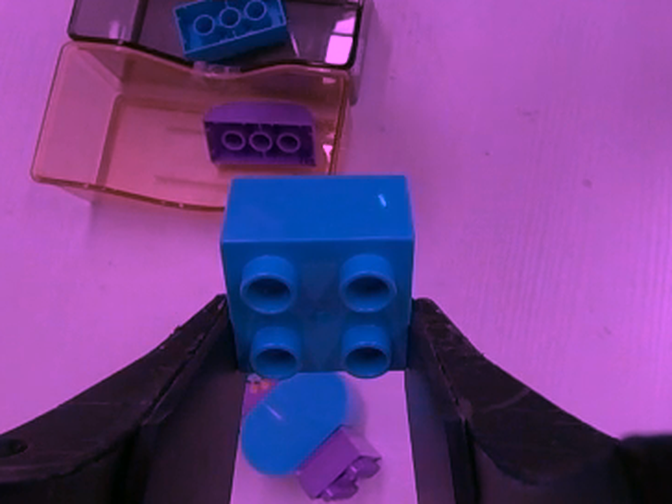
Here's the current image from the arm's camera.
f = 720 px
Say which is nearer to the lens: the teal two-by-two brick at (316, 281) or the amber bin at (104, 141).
teal two-by-two brick
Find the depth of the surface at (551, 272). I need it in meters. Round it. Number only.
0.41
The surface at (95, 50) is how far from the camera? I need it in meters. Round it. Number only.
0.39
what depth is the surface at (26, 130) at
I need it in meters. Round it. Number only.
0.45
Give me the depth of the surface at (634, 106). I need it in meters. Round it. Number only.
0.42
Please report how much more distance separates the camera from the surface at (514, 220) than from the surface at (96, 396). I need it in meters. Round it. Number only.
0.32
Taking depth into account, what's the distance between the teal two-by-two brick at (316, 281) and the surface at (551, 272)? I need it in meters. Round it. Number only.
0.31
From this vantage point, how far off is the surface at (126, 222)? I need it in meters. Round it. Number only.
0.44
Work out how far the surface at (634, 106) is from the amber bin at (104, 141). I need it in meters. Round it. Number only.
0.32
